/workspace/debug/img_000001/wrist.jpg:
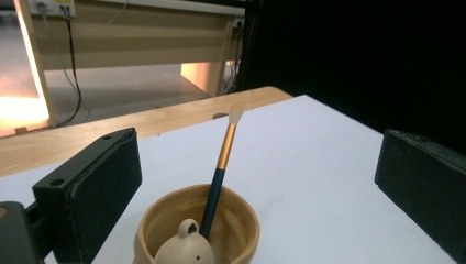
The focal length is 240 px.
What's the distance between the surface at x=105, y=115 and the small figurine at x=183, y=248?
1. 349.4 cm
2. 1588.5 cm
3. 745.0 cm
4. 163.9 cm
4.
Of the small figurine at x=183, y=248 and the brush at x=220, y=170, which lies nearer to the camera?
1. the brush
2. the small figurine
2.
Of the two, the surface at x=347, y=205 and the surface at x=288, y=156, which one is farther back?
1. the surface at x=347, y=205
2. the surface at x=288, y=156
2.
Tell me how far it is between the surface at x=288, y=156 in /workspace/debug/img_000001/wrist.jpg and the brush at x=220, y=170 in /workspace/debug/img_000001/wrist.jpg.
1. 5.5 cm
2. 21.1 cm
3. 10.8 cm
2.
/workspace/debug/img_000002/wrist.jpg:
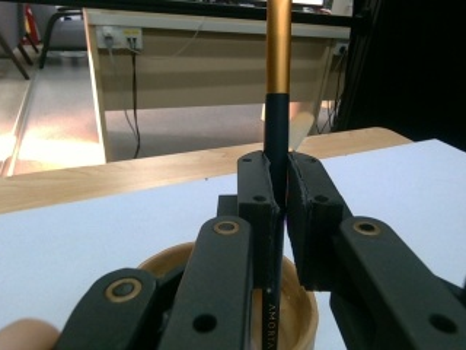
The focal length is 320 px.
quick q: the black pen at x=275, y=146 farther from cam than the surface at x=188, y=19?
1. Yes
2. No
2.
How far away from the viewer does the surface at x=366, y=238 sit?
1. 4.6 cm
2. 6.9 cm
2.
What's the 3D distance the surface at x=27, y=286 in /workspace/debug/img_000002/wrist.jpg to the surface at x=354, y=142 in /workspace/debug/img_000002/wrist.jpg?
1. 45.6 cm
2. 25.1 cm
1.
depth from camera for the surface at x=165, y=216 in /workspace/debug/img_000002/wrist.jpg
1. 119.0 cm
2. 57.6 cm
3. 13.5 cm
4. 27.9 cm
4.
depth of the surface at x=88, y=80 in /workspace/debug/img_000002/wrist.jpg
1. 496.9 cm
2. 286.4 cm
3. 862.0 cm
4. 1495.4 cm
2.
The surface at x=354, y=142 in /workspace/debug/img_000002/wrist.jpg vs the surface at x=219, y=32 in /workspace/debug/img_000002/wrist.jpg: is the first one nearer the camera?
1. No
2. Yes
2.
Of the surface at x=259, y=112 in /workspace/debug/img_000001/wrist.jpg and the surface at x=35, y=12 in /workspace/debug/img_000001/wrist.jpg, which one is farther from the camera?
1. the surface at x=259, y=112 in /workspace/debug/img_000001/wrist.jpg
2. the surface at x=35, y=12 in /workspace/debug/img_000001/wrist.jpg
2.
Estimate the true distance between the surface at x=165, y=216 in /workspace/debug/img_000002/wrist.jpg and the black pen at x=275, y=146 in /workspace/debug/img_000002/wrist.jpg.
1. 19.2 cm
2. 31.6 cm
1.
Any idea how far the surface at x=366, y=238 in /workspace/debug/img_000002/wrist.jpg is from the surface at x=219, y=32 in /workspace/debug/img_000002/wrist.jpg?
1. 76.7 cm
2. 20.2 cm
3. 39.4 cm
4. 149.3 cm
4.
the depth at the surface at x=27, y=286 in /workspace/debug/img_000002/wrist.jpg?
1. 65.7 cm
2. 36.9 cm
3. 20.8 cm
3.
